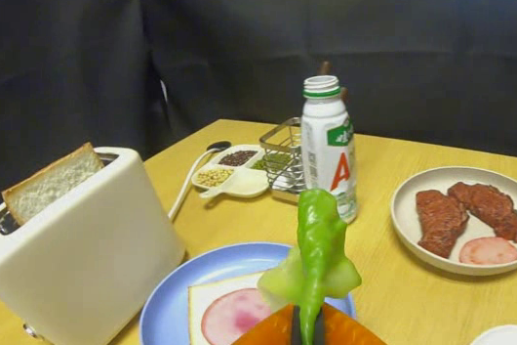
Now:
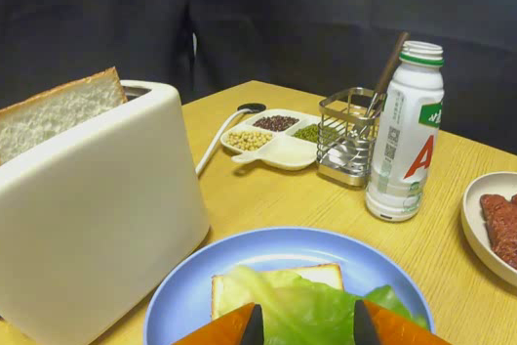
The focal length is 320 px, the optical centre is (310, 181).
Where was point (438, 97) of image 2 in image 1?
[340, 120]
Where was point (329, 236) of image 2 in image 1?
[277, 246]
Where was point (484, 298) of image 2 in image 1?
[416, 285]
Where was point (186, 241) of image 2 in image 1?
[168, 263]
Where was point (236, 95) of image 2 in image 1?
[205, 136]
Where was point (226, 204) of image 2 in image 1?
[199, 233]
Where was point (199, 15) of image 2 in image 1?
[161, 63]
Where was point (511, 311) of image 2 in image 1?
[444, 293]
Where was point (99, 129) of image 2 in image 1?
[87, 190]
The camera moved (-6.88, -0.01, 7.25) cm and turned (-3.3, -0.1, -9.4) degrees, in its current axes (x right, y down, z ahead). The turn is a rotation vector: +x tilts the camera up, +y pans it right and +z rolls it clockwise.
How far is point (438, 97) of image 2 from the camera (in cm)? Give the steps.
Same point in image 1: (340, 120)
Lens distortion: too large to triangulate
Estimated depth ≈ 25.8 cm
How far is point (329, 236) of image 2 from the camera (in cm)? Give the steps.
Same point in image 1: (277, 246)
Lens distortion: too large to triangulate
Estimated depth ≈ 27.4 cm
